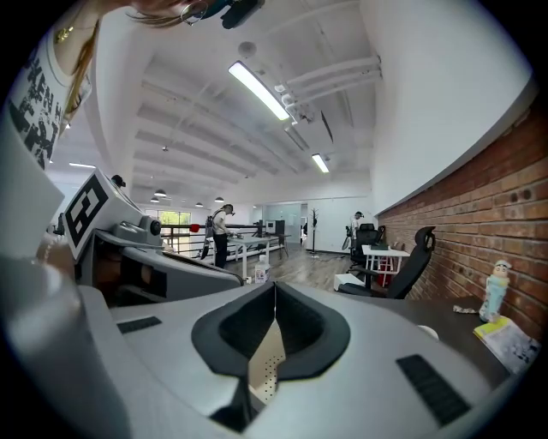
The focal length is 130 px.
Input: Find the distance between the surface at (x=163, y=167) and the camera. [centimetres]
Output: About 421.0 centimetres.
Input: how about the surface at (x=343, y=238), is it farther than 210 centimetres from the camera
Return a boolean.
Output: True
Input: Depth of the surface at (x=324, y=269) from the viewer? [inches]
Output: The surface at (x=324, y=269) sits about 117.4 inches away.
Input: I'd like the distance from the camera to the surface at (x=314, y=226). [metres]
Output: Its depth is about 4.922 metres.
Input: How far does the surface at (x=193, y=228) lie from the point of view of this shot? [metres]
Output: It's roughly 2.658 metres from the lens.
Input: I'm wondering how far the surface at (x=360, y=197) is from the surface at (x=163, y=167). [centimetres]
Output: I get 787.7 centimetres.
